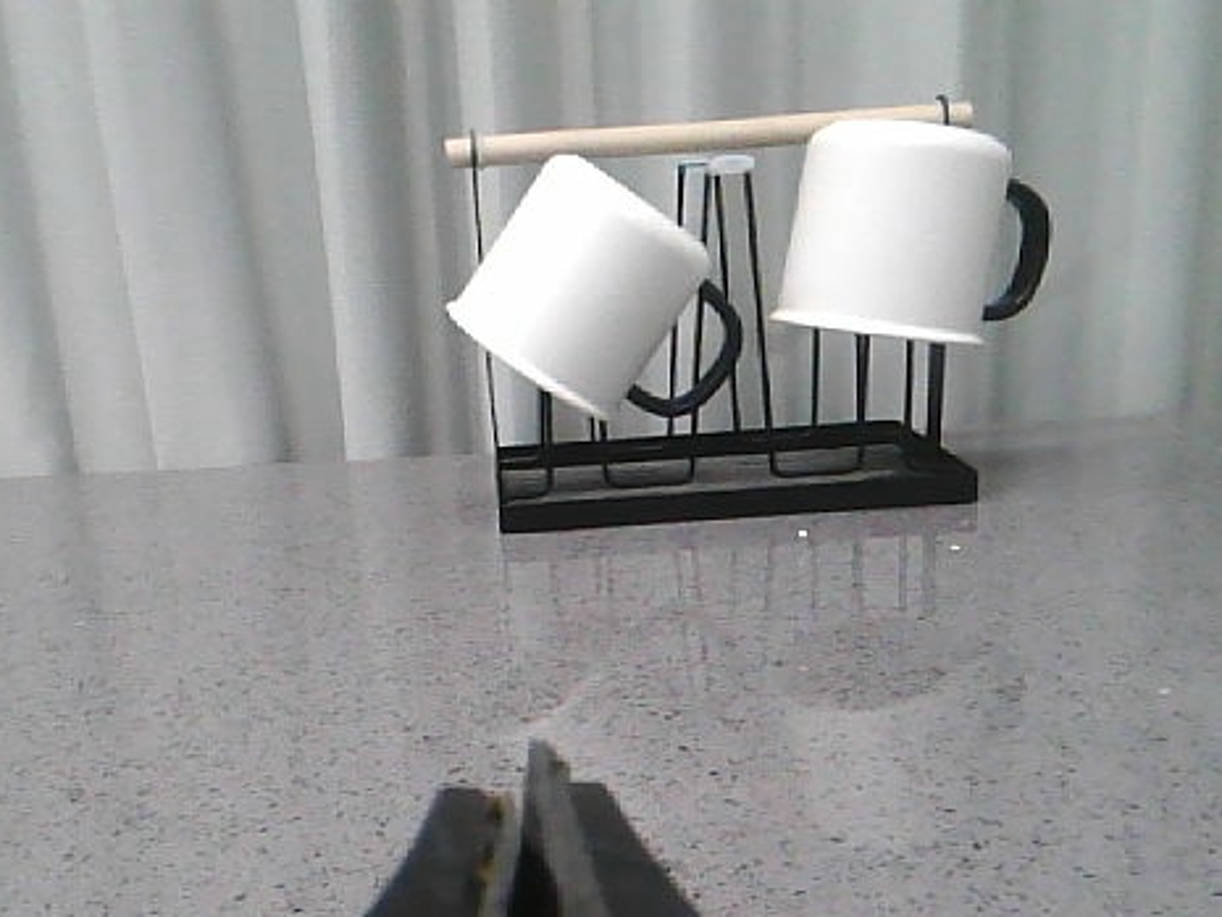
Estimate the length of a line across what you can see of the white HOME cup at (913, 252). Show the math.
Physical size ≈ 8.4 cm
Edges: (902, 338), (930, 125)
Apparent size = √((930 − 902)² + (338 − 125)²) = 215 px
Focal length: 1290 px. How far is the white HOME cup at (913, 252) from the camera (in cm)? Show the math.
Distance = focal length × physical size / apparent size = 1290 × 8.4 / 215 = 50.4 cm
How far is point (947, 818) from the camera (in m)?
0.34
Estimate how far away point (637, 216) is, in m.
0.53
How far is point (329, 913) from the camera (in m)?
0.31
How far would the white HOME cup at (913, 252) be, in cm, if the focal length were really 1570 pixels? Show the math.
Distance = focal length × physical size / apparent size = 1570 × 8.4 / 215 = 61.3 cm
